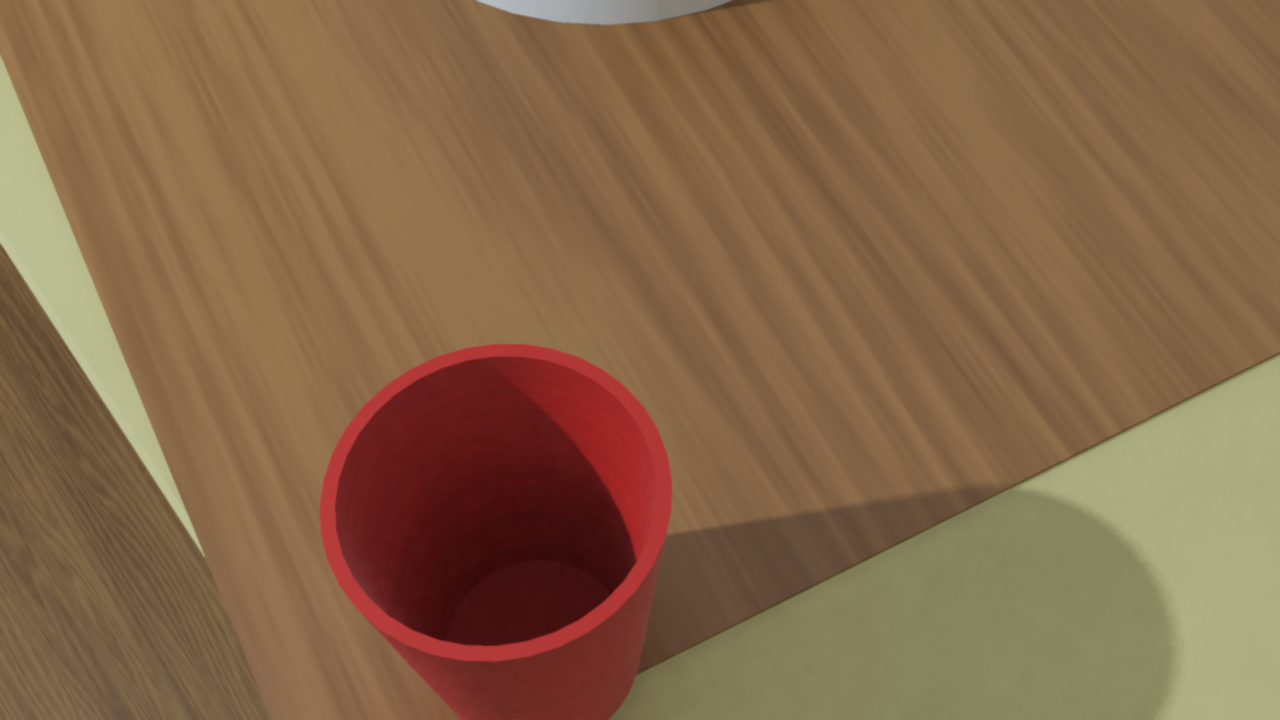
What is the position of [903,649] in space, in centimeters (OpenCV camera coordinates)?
(6.1, 6.7, 40.0)

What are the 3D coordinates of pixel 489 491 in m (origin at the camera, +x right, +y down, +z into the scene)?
(-0.034, 0.029, 0.385)

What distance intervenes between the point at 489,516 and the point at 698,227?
0.368 feet

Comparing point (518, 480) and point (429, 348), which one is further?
point (429, 348)

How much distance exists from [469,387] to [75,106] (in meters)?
0.205

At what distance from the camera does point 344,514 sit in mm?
339

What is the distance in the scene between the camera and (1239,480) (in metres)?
0.417

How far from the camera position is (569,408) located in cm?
35.9

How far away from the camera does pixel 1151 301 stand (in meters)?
0.444

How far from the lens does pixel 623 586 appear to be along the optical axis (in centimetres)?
32.2

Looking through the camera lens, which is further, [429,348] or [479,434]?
[429,348]

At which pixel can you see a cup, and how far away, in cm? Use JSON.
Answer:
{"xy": [504, 529], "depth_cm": 39.8}

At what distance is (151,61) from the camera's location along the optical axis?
0.504m

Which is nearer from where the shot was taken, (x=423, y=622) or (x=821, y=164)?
(x=423, y=622)

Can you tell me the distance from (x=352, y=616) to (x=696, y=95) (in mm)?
177

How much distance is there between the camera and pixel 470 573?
40.3 centimetres

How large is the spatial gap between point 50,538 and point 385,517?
1.090 metres

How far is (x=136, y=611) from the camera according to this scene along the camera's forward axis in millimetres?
1327
